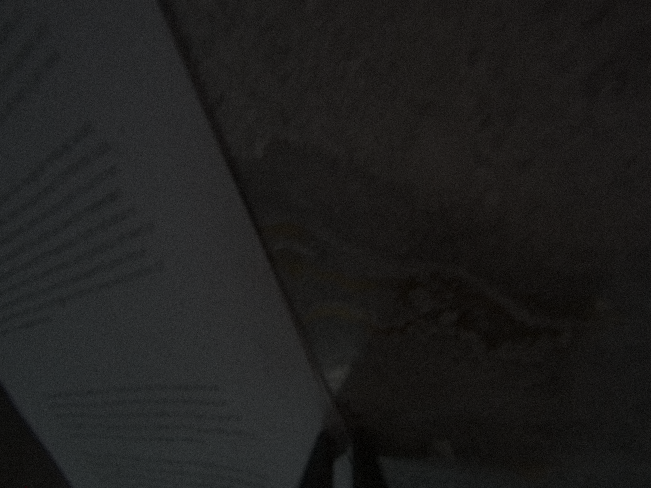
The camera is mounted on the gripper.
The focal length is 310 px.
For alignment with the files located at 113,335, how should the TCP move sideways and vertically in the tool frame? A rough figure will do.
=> Left: 86 mm and up: 14 mm.
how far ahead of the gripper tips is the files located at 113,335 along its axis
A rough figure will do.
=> Around 34 mm.
